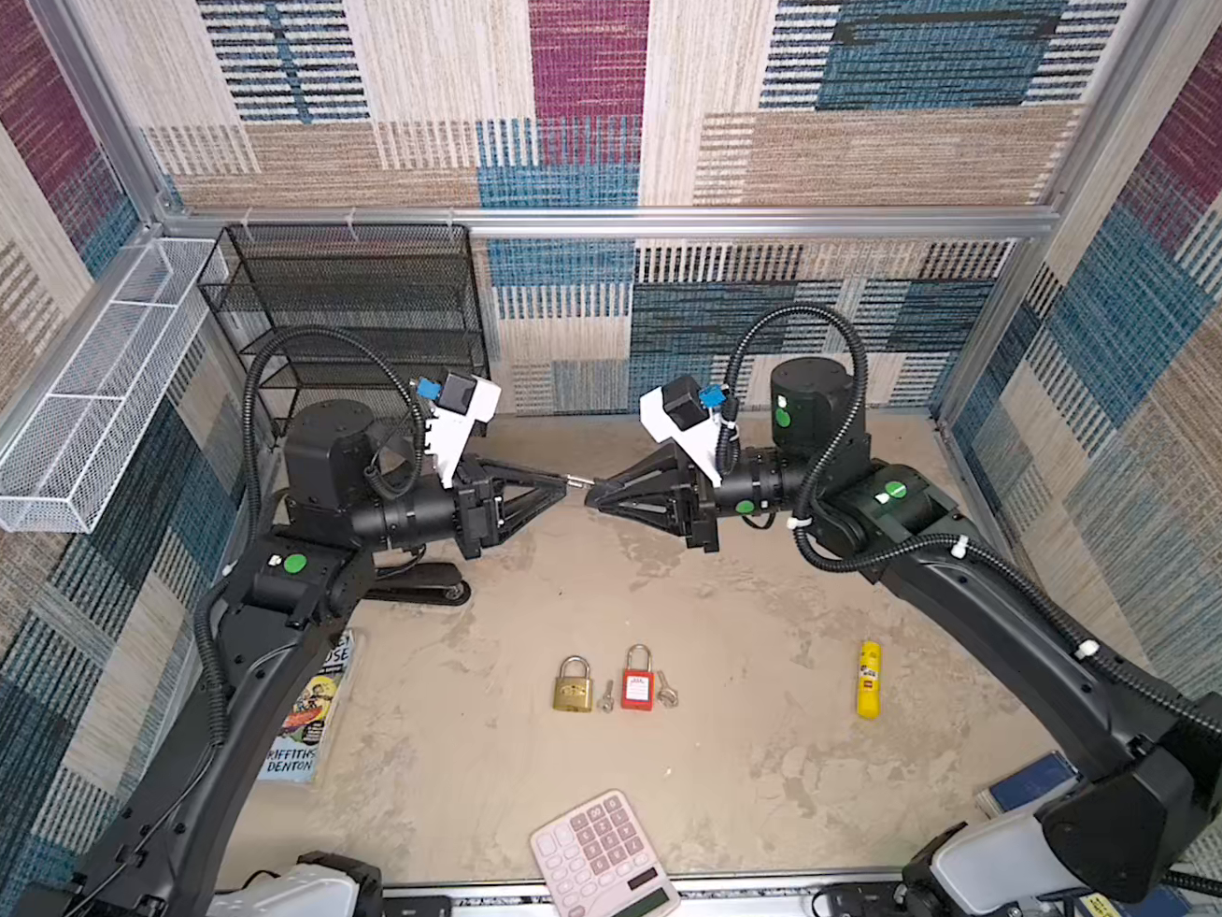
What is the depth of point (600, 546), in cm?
107.1
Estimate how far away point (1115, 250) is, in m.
0.886
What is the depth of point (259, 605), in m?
0.479
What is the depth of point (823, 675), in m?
0.937
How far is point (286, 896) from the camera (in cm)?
55.3
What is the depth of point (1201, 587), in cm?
76.7
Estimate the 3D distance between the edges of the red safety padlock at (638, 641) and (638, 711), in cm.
9.3
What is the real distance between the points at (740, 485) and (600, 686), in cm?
43.6
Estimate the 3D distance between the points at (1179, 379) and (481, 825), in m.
0.932
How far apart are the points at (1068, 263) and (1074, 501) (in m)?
0.328
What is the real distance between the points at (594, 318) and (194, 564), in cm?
70.6
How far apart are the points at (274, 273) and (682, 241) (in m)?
0.601
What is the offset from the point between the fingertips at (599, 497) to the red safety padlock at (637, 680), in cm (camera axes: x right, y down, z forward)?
5.6, 23.6, 27.1
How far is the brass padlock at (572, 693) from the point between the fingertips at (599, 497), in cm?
36.9
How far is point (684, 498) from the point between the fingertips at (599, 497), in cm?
8.2
